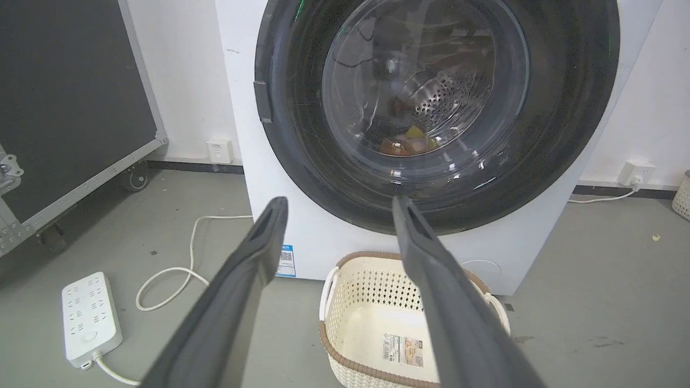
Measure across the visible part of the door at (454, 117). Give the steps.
True size ≈ 48.4 cm
Endpoints: (260, 117), (601, 117)
Size in the image = 601 - 260 = 341 px
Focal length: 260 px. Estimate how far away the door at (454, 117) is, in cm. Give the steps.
Distance = focal length * true size / size in the image = 260 * 48.4 / 341 = 36.9 cm
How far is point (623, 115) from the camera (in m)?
0.88
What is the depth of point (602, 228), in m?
0.87
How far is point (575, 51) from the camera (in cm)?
32.1
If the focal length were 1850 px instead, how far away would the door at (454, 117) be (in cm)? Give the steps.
Distance = focal length * true size / size in the image = 1850 * 48.4 / 341 = 262.6 cm
